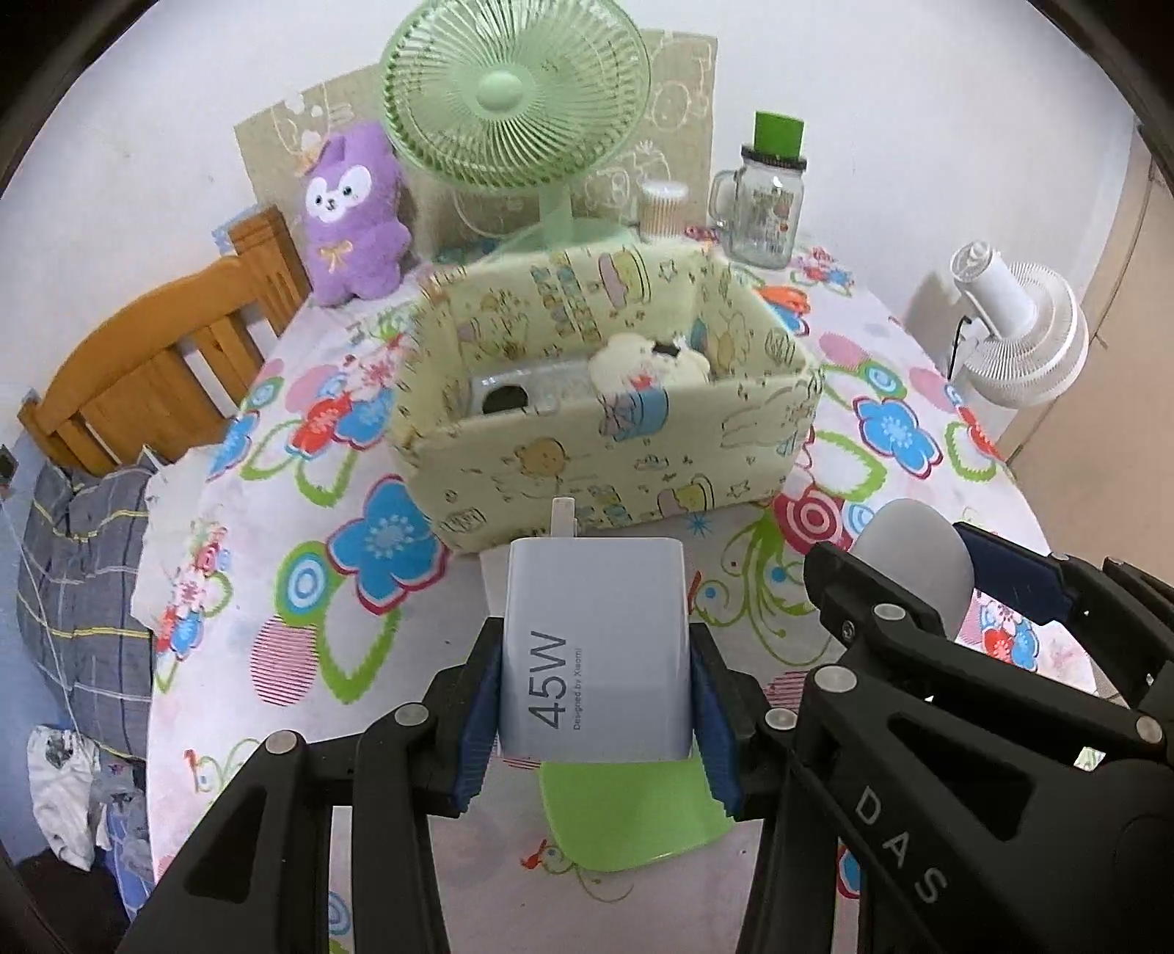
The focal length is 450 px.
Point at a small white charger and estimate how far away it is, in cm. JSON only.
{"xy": [596, 614], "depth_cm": 10.3}
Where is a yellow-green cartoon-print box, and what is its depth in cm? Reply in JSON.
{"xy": [637, 455], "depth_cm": 19.5}
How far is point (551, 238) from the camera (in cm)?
41.3
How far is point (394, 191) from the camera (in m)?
0.37
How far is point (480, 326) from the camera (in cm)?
28.1
